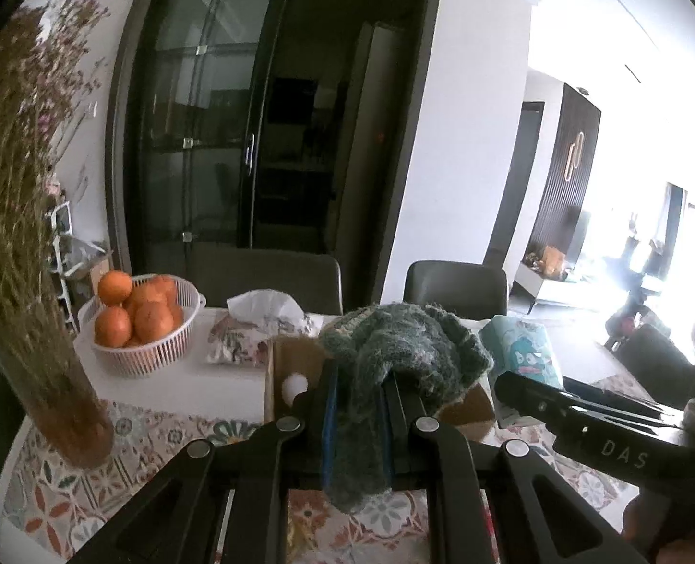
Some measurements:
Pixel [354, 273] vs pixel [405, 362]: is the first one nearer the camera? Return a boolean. false
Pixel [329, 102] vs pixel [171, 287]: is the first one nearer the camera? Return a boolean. false
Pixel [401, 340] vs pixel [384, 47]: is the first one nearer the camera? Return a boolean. true
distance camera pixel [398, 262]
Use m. 1.56 m
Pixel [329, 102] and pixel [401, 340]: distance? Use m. 1.57 m
